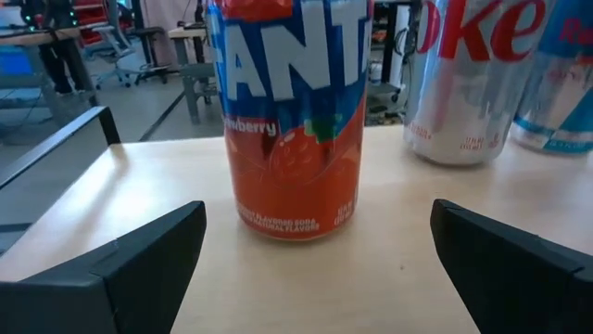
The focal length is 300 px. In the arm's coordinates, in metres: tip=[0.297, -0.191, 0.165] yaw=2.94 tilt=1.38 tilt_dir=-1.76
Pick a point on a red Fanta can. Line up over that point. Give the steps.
Red Fanta can: pixel (292, 115)
Spot straight below the gripper: (325, 285)
Offset right in the picture ≈ -0.010 m
Offset up in the picture ≈ 0.023 m
Picture right, in the arm's axes = (cos(yaw), sin(yaw)) = (cos(2.94), sin(2.94)) = (-0.980, 0.200)
Picture up, in the arm's axes = (-sin(yaw), cos(yaw)) = (-0.200, -0.980)
Move = offset right · picture right + offset up · picture up = -0.010 · (-0.980, 0.200) + 0.023 · (-0.200, -0.980) = (0.005, -0.025) m
Target = tip + move = (0.297, -0.191) + (0.005, -0.025) = (0.302, -0.216) m
Distance to move = √(0.005² + (-0.025)²) = 0.025 m
Lined up already (within 0.02 m)? 0.025 ≥ 0.02, so no
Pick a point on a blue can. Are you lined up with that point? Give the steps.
Blue can: pixel (561, 75)
Spot straight below the gripper: (325, 285)
Offset right in the picture ≈ 0.161 m
Offset up in the picture ≈ 0.108 m
Picture right, in the arm's axes = (cos(yaw), sin(yaw)) = (cos(2.94), sin(2.94)) = (-0.980, 0.200)
Picture up, in the arm's axes = (-sin(yaw), cos(yaw)) = (-0.200, -0.980)
Move = offset right · picture right + offset up · picture up = 0.161 · (-0.980, 0.200) + 0.108 · (-0.200, -0.980) = (-0.179, -0.074) m
Target = tip + move = (0.297, -0.191) + (-0.179, -0.074) = (0.118, -0.265) m
Distance to move = √((-0.179)² + (-0.074)²) = 0.194 m
Lined up (within 0.02 m)? 0.194 ≥ 0.02, so no
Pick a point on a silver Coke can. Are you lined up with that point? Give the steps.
Silver Coke can: pixel (476, 79)
Spot straight below the gripper: (325, 285)
Offset right in the picture ≈ 0.093 m
Offset up in the picture ≈ 0.083 m
Picture right, in the arm's axes = (cos(yaw), sin(yaw)) = (cos(2.94), sin(2.94)) = (-0.980, 0.200)
Picture up, in the arm's axes = (-sin(yaw), cos(yaw)) = (-0.200, -0.980)
Move = offset right · picture right + offset up · picture up = 0.093 · (-0.980, 0.200) + 0.083 · (-0.200, -0.980) = (-0.108, -0.063) m
Target = tip + move = (0.297, -0.191) + (-0.108, -0.063) = (0.189, -0.254) m
Distance to move = √((-0.108)² + (-0.063)²) = 0.125 m
Lined up (within 0.02 m)? 0.125 ≥ 0.02, so no
